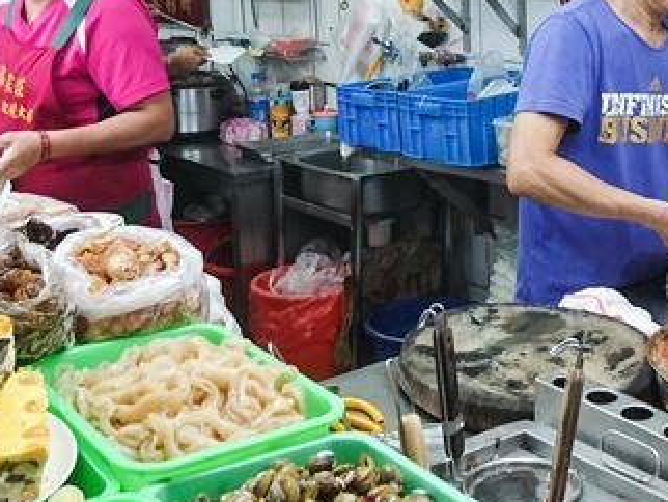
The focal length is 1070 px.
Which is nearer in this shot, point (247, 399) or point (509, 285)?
point (247, 399)

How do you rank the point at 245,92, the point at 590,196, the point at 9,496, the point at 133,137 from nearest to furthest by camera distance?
the point at 9,496
the point at 590,196
the point at 133,137
the point at 245,92

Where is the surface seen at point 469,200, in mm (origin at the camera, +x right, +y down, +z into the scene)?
(626, -233, 4880)

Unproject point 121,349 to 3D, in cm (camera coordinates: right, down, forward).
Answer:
(-35, 16, 190)

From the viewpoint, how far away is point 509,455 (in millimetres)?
1625

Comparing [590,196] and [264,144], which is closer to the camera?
[590,196]

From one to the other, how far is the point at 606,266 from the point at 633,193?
21 cm

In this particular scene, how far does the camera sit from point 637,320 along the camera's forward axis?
2.13 meters

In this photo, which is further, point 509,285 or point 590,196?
point 509,285

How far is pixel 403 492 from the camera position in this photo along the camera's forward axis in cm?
131

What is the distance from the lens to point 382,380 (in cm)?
213

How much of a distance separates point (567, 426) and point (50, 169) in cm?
230

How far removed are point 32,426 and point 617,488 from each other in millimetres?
780

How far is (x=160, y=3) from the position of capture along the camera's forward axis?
808cm

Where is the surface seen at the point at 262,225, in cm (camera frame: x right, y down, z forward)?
(-36, -15, 570)

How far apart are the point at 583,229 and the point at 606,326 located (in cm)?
71

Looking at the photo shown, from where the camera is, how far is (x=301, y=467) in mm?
1386

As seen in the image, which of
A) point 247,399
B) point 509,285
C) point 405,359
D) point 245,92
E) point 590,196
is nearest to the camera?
point 247,399

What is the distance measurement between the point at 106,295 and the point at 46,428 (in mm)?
508

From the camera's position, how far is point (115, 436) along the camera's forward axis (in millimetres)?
1573

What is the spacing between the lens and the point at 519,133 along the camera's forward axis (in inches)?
102

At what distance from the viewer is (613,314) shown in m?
2.14

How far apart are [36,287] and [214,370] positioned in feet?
1.13
